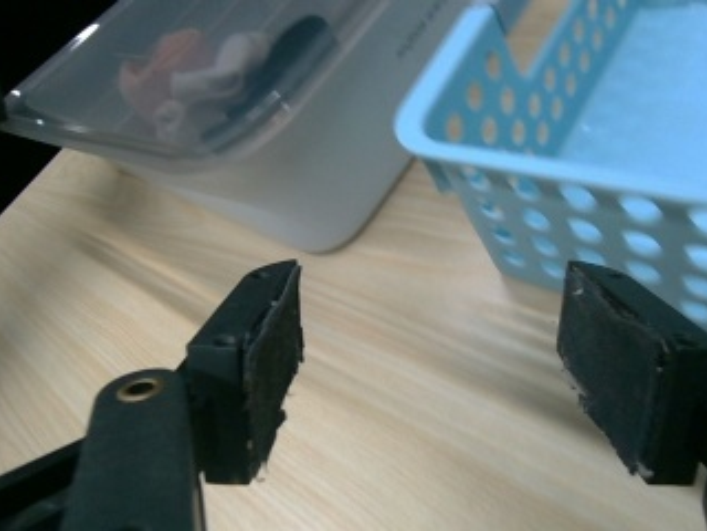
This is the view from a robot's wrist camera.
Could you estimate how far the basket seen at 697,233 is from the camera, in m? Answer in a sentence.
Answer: The estimated depth of the basket seen at 697,233 from the camera is 0.103 metres.
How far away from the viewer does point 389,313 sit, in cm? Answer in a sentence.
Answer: Along the camera's viewing axis, point 389,313 is 21.2 centimetres out.
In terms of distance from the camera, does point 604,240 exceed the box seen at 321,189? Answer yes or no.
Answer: No.
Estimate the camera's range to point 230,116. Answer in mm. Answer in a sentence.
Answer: Along the camera's viewing axis, point 230,116 is 196 millimetres out.
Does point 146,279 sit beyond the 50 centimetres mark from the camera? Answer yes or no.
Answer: No.
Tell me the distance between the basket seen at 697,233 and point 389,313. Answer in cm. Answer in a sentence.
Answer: The basket seen at 697,233 and point 389,313 are 12.8 centimetres apart.
